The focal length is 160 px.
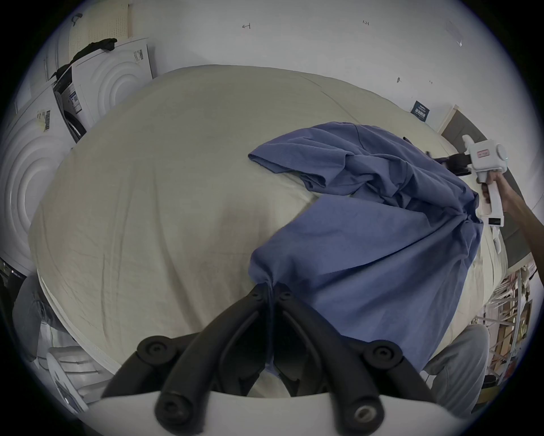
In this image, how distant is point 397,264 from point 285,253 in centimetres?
12.1

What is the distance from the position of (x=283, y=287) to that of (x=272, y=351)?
4.6cm

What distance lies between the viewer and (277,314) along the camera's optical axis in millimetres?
81

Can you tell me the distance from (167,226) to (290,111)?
286mm

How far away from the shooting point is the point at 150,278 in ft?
0.357

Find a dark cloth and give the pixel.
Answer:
(98, 48)

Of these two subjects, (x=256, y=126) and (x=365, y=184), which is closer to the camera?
(x=365, y=184)

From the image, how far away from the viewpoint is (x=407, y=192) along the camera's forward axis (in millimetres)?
160

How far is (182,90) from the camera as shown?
322mm

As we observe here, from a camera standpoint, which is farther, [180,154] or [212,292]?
[180,154]

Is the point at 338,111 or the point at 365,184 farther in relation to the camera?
the point at 338,111

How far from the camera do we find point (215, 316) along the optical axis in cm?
10.4

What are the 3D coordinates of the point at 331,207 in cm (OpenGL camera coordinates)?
(5.8, 1.1, -15.1)

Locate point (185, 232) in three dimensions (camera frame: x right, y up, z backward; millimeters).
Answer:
(-80, -12, -133)

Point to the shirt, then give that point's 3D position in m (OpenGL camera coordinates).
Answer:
(367, 250), at (0.093, -0.031, -0.137)

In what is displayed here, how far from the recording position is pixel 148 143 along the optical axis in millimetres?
193

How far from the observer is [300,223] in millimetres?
143

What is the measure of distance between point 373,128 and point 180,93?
1.573 ft

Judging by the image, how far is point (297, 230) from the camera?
0.141 m
